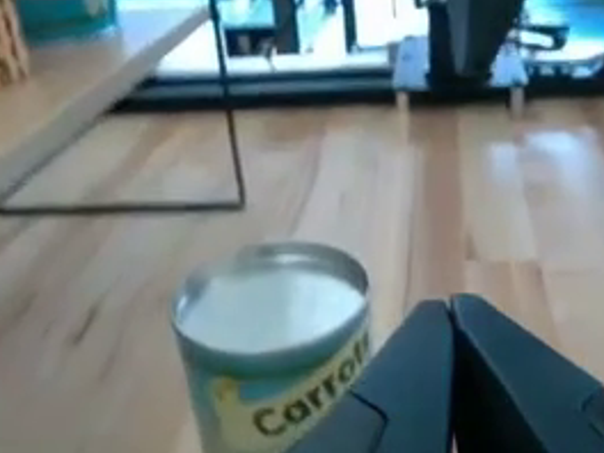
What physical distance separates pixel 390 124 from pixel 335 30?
2272mm

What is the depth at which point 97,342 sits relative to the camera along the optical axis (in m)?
0.41

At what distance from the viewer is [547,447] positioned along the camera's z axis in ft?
0.20

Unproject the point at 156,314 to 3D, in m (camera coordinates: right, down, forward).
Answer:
(-0.081, 0.049, 0.430)

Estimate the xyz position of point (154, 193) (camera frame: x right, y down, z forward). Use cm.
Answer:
(-11.0, -2.6, 57.7)

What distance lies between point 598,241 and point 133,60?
29.2 centimetres

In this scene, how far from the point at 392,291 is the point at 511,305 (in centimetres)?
6.8

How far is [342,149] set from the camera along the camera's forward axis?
61.7 centimetres

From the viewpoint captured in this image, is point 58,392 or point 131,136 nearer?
point 58,392

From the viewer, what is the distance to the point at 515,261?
43.7 centimetres

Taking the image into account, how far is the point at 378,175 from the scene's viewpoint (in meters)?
0.57

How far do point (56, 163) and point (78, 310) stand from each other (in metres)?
0.24

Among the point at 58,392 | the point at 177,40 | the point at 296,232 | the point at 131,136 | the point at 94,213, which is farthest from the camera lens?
the point at 131,136

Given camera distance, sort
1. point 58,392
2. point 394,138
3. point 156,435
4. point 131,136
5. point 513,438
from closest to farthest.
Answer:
point 513,438 < point 156,435 < point 58,392 < point 394,138 < point 131,136

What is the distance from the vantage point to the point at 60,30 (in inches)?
15.47

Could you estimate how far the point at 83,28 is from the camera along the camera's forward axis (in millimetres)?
398

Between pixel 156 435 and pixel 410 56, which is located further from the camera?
pixel 410 56

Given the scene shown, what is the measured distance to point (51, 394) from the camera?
37.9cm

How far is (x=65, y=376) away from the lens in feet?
1.28

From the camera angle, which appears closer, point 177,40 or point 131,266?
point 177,40

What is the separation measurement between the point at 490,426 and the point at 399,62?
0.69 m

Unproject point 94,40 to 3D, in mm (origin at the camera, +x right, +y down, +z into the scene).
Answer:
(-108, -98, 397)

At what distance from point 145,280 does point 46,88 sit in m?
0.17
